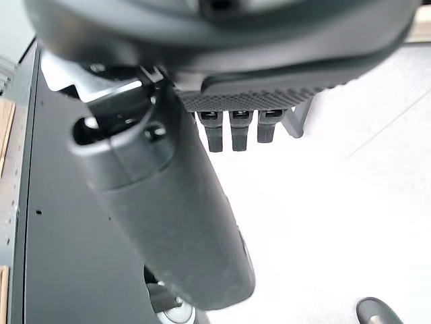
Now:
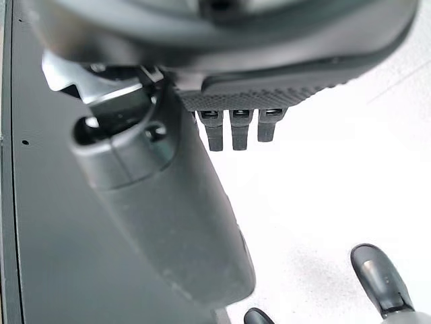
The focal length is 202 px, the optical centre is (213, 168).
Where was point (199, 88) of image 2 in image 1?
on the gripper
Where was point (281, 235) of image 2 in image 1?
[288, 291]
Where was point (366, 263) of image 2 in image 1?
[372, 318]
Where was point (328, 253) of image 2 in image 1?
[336, 310]
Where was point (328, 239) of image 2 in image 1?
[334, 294]
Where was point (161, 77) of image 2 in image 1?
on the gripper
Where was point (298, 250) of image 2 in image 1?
[306, 308]
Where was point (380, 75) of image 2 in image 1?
[355, 136]
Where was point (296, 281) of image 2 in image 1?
out of view
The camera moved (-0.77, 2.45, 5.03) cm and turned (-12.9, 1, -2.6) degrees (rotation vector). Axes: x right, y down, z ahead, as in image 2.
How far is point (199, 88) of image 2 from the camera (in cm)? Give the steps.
Same point in image 1: it moves with the camera, so can't triangulate
Estimated depth ≈ 6.2 cm
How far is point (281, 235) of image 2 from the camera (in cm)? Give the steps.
Same point in image 1: (288, 291)
Lens distortion: small
Without the rotation = (288, 291) rotated by (12.9, -1, 2.6) degrees = (273, 238)
Disparity in x = 273 - 281 = -8 px, too small to triangulate
Estimated depth ≈ 50.3 cm
